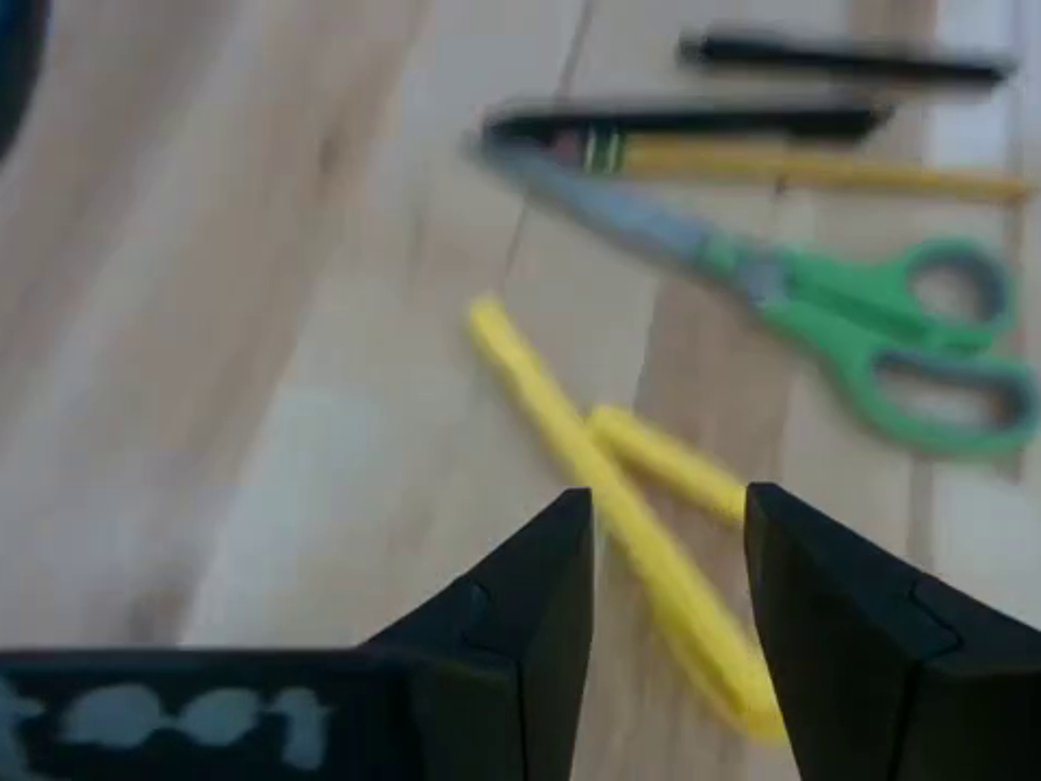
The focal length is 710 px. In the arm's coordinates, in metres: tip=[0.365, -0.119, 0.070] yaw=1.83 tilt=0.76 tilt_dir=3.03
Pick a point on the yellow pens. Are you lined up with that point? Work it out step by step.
Yellow pens: at (608, 482)
Going straight down, the gripper lands at: (557, 570)
Gap right in the picture ≈ 0.011 m
Gap up in the picture ≈ 0.021 m
Picture right, in the arm's axes = (cos(yaw), sin(yaw)) = (cos(1.83), sin(1.83)) = (-0.256, 0.967)
Picture up, in the arm's axes = (-sin(yaw), cos(yaw)) = (-0.967, -0.256)
Move = gap right × picture right + gap up × picture up = 0.011 × (-0.256, 0.967) + 0.021 × (-0.967, -0.256) = (-0.023, 0.005) m
Goal = tip + move = (0.365, -0.119) + (-0.023, 0.005) = (0.342, -0.114) m
Length of the move = √((-0.023)² + 0.005²) = 0.024 m
Lined up (within 0.02 m)? 0.024 ≥ 0.02, so no
